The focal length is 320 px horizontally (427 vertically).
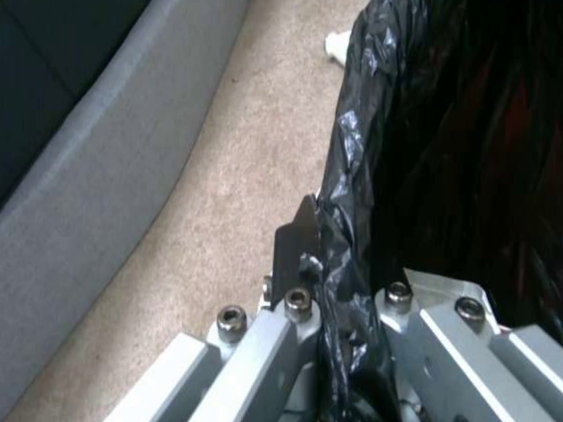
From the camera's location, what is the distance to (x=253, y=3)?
85.4cm

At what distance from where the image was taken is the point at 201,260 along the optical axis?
524 millimetres

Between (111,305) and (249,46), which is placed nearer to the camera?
(111,305)

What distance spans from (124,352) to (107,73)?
31.5cm

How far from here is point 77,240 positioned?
48.3cm

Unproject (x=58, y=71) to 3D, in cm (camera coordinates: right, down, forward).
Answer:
(-30.1, -14.2, 44.1)

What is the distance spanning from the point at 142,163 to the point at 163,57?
0.456 ft

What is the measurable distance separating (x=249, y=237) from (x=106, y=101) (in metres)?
0.26

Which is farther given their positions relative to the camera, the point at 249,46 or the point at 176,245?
the point at 249,46

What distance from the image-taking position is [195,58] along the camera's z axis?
24.90 inches

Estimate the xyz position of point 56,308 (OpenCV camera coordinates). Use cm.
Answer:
(-34.6, 11.3, 49.4)

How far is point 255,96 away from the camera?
2.225ft

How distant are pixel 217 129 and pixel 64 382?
0.42 meters

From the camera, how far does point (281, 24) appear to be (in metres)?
0.78

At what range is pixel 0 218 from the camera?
1.296ft

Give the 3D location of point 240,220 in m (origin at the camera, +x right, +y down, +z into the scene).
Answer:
(-0.069, 0.013, 0.540)

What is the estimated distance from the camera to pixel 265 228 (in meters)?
0.52

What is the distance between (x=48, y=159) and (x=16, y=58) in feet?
0.31

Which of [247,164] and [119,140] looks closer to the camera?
[119,140]

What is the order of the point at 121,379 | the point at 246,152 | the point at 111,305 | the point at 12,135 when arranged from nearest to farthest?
the point at 12,135
the point at 121,379
the point at 111,305
the point at 246,152

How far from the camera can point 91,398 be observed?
46.8 cm

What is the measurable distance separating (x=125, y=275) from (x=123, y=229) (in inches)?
2.40

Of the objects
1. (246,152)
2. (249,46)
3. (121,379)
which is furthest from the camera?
(249,46)
